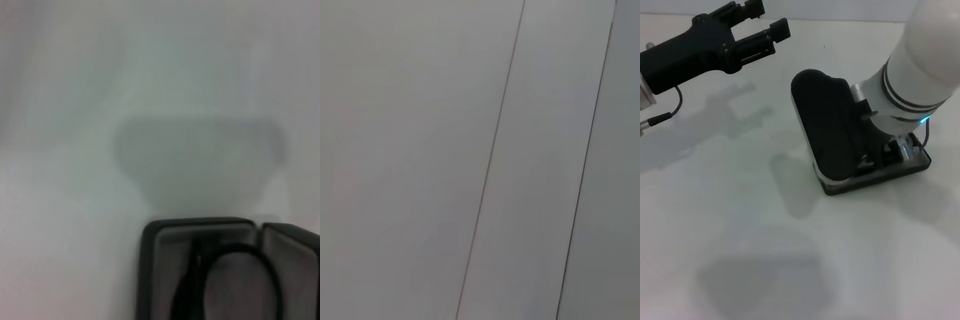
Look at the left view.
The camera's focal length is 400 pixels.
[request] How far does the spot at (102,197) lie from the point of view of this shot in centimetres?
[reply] approx. 19 cm
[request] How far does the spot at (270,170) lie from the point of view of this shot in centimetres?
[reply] approx. 24 cm
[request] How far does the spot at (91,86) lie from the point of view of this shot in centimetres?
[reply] approx. 19 cm
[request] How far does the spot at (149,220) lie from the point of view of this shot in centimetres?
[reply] approx. 20 cm
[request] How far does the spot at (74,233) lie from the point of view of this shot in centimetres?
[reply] approx. 19 cm
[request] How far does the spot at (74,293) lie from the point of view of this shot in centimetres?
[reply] approx. 19 cm
